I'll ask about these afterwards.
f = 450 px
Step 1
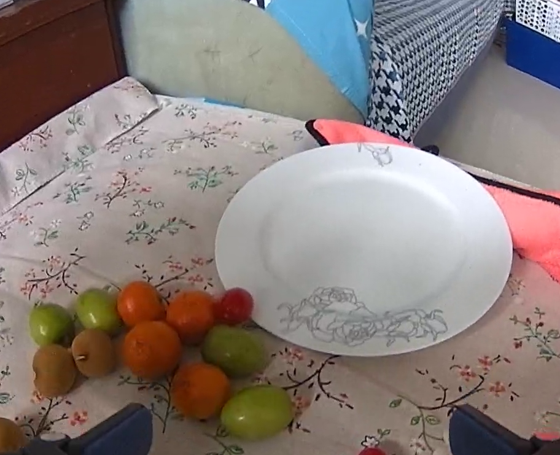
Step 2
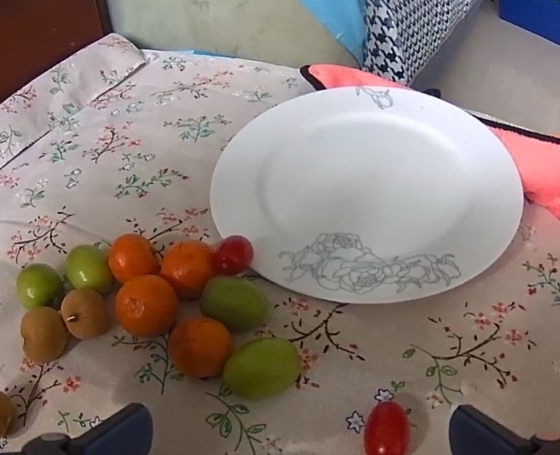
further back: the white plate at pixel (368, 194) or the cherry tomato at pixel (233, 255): the white plate
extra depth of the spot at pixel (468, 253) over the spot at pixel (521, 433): 0.061 meters
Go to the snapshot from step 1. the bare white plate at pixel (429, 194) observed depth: 0.345 meters
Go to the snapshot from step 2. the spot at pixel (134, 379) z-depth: 0.222 meters
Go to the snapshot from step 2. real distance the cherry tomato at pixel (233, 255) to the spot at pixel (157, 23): 0.407 meters
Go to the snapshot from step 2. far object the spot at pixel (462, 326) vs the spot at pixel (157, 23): the spot at pixel (157, 23)
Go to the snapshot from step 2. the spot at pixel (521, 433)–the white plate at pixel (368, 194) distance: 0.178 meters
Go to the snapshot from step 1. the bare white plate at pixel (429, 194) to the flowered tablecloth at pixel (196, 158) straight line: 0.227 meters
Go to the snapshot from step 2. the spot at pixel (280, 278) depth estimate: 0.252 meters
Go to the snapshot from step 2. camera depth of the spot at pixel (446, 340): 0.231 meters
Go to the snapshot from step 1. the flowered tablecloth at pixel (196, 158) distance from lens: 0.448 meters
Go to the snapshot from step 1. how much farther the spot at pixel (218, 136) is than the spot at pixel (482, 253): 0.192 meters
